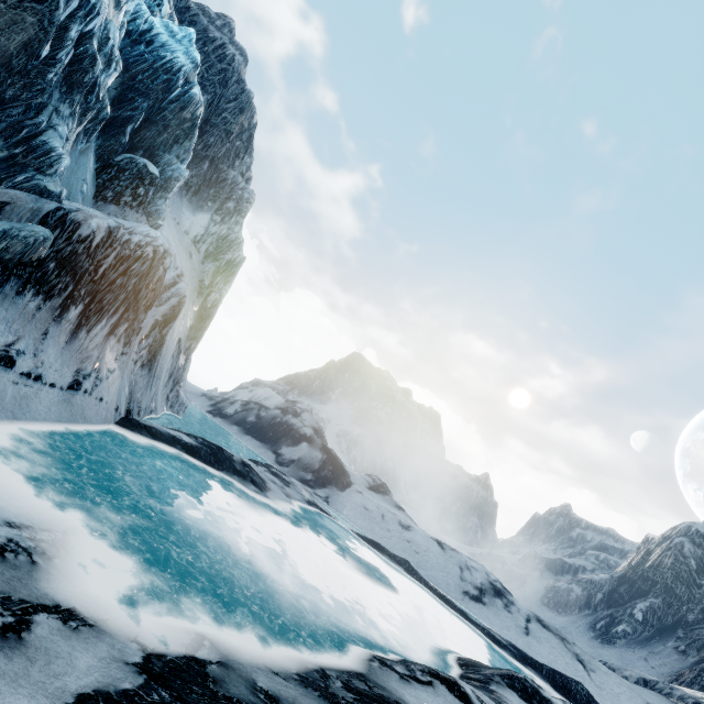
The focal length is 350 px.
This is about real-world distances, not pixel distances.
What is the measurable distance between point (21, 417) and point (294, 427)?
28.4m

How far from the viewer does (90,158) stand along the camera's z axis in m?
11.0

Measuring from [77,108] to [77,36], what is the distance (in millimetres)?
1603

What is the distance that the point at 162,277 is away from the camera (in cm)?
1273

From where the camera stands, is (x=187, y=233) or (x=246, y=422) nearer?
(x=187, y=233)

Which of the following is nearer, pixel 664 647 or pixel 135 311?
pixel 135 311

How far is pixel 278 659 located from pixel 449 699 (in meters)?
4.49

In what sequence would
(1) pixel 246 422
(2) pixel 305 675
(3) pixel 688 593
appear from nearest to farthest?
1. (2) pixel 305 675
2. (1) pixel 246 422
3. (3) pixel 688 593

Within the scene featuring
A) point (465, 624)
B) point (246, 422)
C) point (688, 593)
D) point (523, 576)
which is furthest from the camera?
point (523, 576)

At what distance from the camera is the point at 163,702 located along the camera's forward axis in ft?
11.3

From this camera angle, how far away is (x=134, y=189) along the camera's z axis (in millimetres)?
12336

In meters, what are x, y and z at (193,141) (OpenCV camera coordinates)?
(-6.45, -8.55, 14.28)

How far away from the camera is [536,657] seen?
73.2 ft

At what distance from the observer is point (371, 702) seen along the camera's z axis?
18.6 feet

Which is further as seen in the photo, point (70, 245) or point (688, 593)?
point (688, 593)

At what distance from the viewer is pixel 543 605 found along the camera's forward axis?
1818 inches

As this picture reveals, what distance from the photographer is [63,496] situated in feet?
21.9

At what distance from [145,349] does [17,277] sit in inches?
252

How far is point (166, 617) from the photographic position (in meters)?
5.39

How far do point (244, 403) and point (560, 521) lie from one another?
77.0 m

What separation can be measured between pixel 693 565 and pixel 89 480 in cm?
6143

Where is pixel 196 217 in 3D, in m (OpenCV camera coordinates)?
(-10.30, -8.92, 23.30)

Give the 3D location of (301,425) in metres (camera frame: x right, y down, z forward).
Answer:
(-5.19, 7.59, 36.50)
